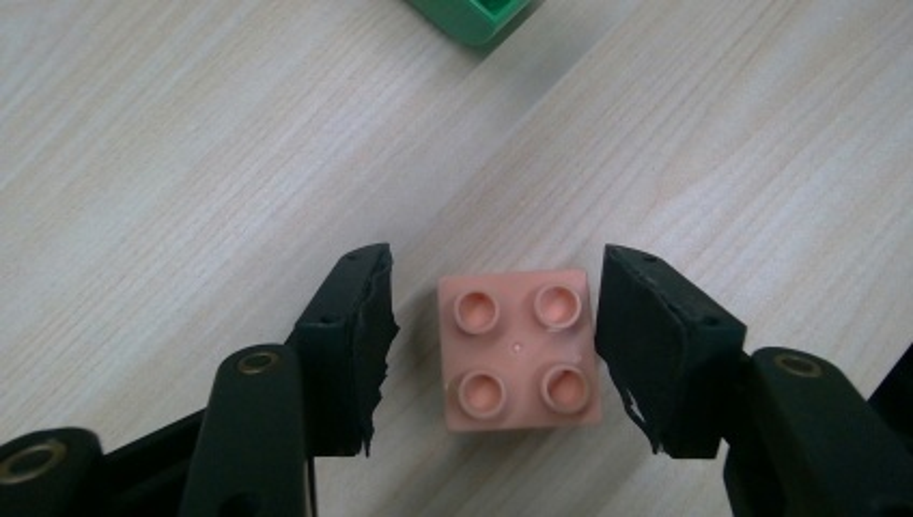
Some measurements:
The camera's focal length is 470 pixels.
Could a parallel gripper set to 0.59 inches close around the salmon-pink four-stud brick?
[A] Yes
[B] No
[B]
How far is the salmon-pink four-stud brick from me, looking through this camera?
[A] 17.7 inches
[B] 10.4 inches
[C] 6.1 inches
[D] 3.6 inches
[D]
